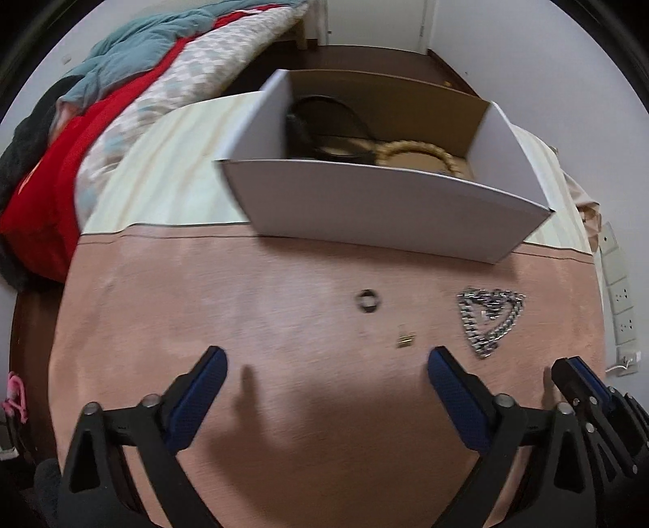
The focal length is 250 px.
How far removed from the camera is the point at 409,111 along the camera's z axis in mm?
165

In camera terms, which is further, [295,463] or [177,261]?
[177,261]

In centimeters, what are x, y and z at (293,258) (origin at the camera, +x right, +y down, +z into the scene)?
(-2.1, -1.1, 15.7)

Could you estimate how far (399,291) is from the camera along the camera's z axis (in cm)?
14.7

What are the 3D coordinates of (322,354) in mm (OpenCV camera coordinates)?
(-2, 44, 134)

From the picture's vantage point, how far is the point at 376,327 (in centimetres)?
14.0

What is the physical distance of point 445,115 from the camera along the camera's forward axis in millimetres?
160

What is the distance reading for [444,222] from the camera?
0.122 metres

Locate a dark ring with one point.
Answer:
(367, 302)

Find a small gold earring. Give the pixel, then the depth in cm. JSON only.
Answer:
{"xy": [405, 340], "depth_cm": 13.5}

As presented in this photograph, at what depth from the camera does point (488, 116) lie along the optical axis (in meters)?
0.141

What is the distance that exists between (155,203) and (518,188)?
0.947 ft

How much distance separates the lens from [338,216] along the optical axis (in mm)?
133

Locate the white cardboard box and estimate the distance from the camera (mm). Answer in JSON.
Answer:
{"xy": [381, 208], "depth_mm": 120}

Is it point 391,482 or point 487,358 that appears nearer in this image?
point 391,482

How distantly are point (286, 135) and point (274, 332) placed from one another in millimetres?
151

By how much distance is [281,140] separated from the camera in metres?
0.169

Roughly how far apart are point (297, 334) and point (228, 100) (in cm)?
30.4

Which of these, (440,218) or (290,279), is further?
(290,279)

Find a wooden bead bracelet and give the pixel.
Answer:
(415, 146)

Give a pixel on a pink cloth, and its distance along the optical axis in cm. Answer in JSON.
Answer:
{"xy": [283, 366], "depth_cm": 13.2}

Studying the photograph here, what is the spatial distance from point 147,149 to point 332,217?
27.5 cm
